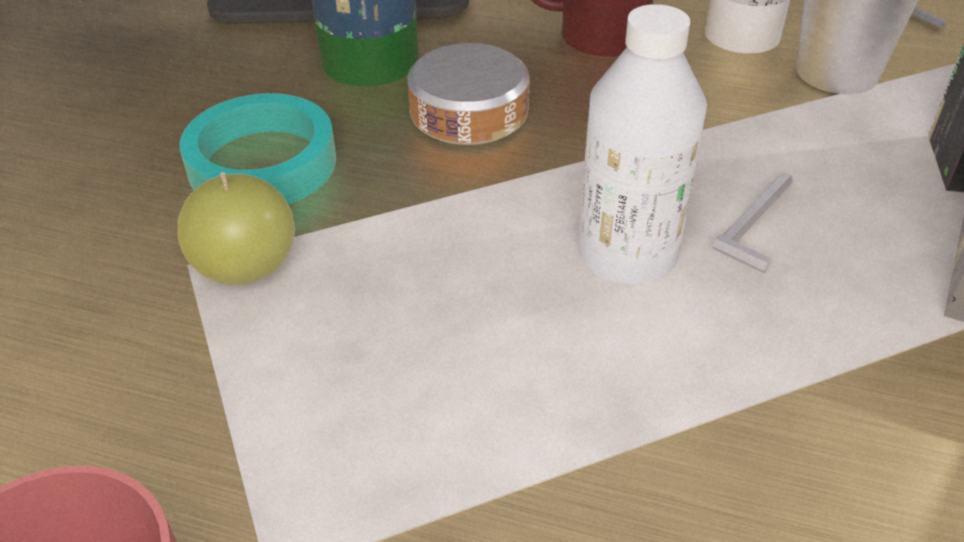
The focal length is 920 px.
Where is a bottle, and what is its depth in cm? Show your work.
Position in the image: (642, 152)
Opposite edges: (587, 134), (697, 153)
Apparent span = √((697 - 587)² + (153 - 134)²) = 112 px
Actual span ≈ 5.8 cm
Depth = focal length · actual span / apparent span = 920 · 5.8 / 112 = 47.6 cm
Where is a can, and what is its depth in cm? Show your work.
Position in the image: (468, 93)
Opposite edges: (408, 94), (528, 94)
Apparent span = 528 - 408 = 120 px
Actual span ≈ 8.2 cm
Depth = focal length · actual span / apparent span = 920 · 8.2 / 120 = 62.9 cm
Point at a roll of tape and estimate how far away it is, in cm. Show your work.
Position in the image: (260, 120)
Opposite edges: (182, 134), (335, 156)
Apparent span = √((335 - 182)² + (156 - 134)²) = 155 px
Actual span ≈ 10.2 cm
Depth = focal length · actual span / apparent span = 920 · 10.2 / 155 = 60.5 cm
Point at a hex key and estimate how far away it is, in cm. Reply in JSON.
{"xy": [745, 222], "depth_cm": 55.8}
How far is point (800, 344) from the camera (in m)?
0.498
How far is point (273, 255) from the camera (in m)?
0.511
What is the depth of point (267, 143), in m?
0.639
